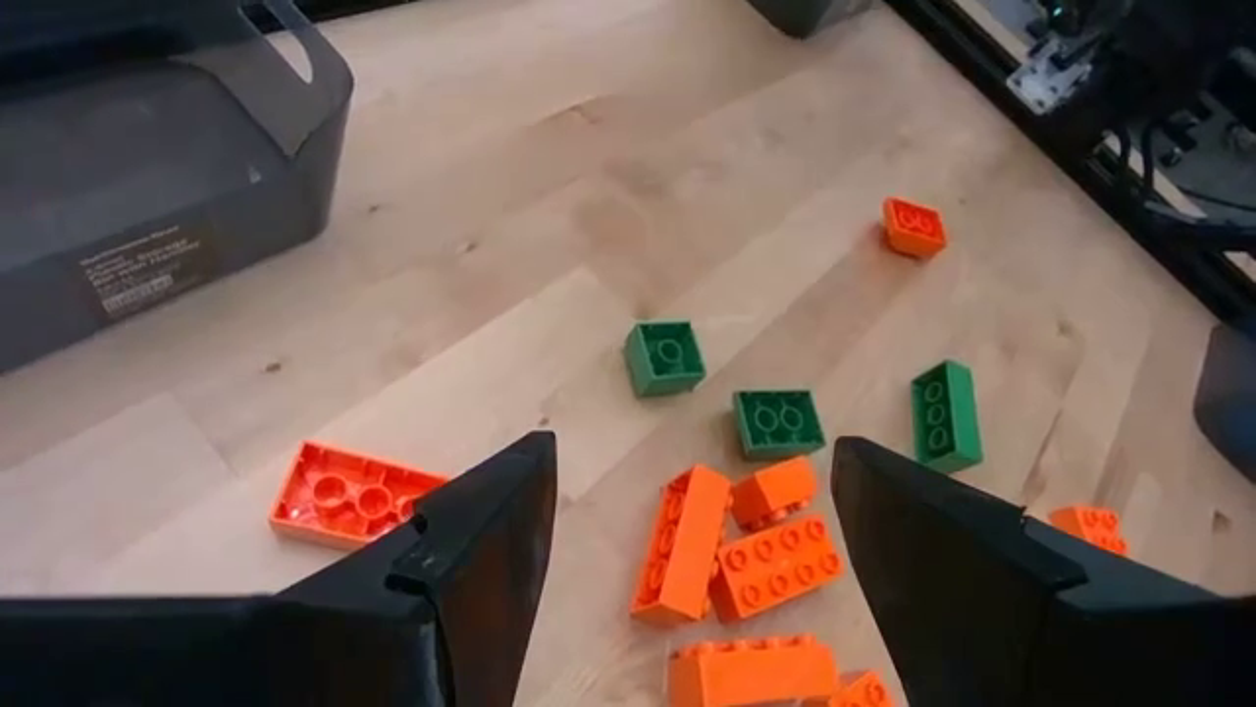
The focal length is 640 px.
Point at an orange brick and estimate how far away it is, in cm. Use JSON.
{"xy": [774, 493], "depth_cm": 29.8}
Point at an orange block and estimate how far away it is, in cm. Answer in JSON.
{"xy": [670, 601], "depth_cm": 25.8}
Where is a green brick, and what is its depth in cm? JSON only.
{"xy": [944, 401], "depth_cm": 38.0}
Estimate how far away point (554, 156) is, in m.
0.39
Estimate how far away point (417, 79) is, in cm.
37.3
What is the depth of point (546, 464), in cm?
9.5
